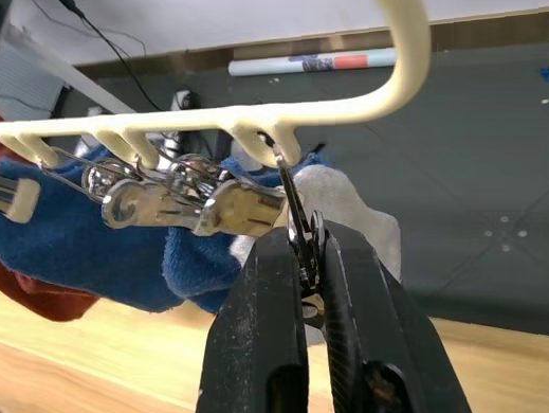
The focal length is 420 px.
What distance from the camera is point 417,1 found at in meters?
0.068

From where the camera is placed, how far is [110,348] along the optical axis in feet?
1.309

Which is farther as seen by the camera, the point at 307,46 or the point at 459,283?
the point at 307,46

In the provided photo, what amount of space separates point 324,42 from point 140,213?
1.166 m

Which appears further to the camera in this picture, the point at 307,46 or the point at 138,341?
the point at 307,46

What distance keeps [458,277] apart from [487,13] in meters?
0.606

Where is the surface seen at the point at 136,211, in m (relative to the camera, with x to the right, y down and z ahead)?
(-0.036, 0.001, 0.107)

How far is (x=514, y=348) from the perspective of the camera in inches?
10.14

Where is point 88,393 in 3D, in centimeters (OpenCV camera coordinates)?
(-17.9, 18.0, 39.7)

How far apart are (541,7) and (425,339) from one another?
109.3 centimetres

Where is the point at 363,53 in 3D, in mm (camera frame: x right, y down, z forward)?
(246, -424, 1134)

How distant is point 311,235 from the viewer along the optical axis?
0.313ft

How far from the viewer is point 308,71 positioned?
123.4 cm

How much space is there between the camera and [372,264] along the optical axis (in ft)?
0.252

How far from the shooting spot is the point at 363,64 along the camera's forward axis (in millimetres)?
1140

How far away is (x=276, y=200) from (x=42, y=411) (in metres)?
0.441

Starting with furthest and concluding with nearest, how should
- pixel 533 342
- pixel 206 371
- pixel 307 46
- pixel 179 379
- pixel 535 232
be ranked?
1. pixel 307 46
2. pixel 535 232
3. pixel 179 379
4. pixel 533 342
5. pixel 206 371

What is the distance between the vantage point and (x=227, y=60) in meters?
1.373

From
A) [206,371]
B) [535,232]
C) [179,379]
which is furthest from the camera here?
[535,232]

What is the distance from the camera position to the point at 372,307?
0.068 meters

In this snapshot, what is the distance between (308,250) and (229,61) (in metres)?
1.387

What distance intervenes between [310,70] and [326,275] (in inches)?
47.81

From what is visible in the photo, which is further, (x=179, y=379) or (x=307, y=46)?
(x=307, y=46)
